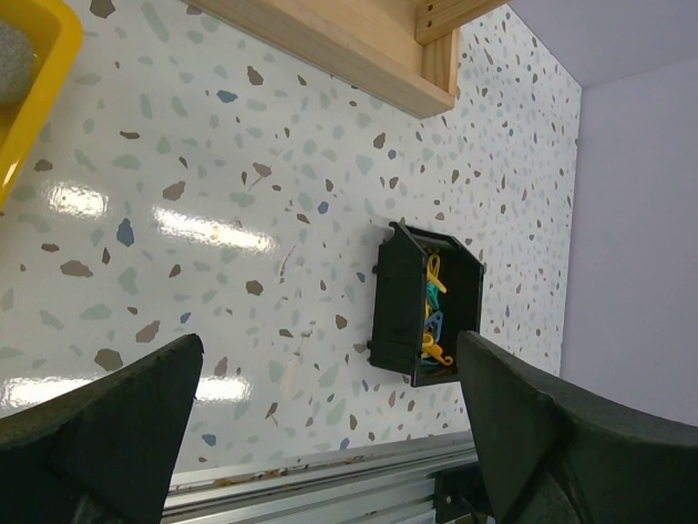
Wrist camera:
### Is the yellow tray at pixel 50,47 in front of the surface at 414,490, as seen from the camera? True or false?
True.

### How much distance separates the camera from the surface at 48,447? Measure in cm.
~7.2 cm.

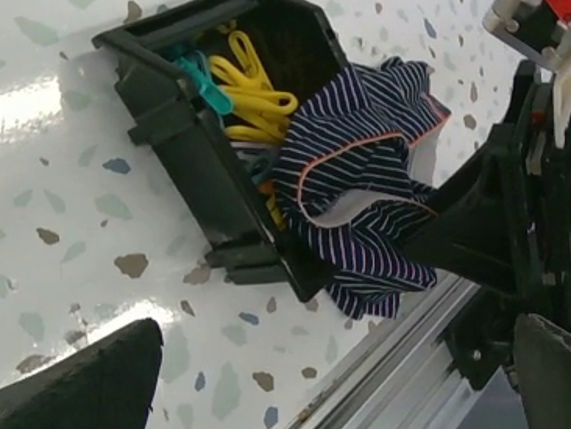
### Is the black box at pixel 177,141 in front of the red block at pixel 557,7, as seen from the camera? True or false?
False.

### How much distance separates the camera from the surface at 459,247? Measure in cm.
~34.2 cm.

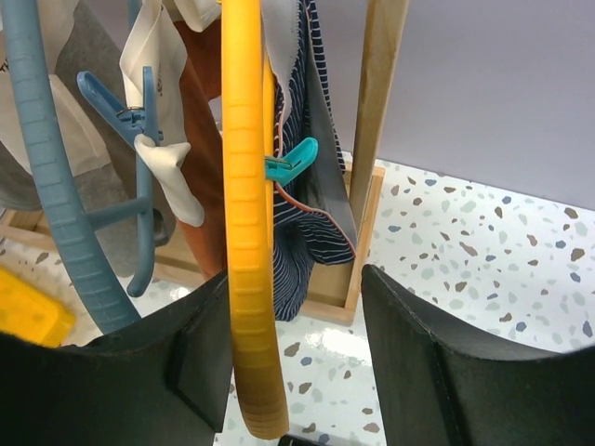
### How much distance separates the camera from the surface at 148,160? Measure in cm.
~17.0 cm.

